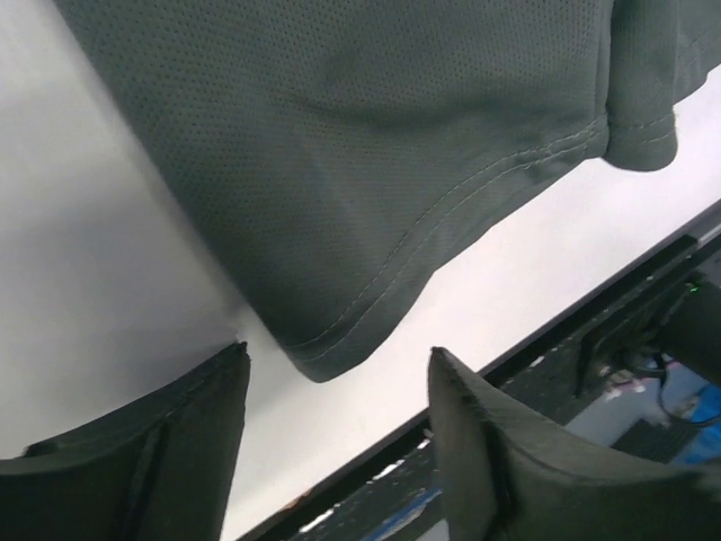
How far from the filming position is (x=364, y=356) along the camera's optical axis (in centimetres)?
15.7

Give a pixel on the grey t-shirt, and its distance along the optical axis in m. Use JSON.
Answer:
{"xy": [384, 169], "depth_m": 0.136}

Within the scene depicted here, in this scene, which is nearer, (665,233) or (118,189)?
(118,189)

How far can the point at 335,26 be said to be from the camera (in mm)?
105

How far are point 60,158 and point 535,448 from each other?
10.0 centimetres

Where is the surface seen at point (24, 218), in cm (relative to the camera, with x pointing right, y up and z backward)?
(-6.7, 1.0, -9.6)

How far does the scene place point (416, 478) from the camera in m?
0.281

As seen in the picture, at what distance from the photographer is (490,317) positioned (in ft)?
0.747

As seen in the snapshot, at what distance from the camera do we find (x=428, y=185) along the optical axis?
0.494 feet

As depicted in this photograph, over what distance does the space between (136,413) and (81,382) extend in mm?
43

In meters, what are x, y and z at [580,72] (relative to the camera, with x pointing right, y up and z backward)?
(0.065, 0.058, -0.142)

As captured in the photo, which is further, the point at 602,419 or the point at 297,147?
the point at 602,419

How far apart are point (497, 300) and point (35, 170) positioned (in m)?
0.184

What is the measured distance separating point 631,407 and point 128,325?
528mm

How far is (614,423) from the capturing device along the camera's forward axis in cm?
49.3

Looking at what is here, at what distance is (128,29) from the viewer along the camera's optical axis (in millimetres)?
84

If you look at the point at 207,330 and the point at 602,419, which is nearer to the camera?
the point at 207,330

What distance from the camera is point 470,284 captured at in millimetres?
202
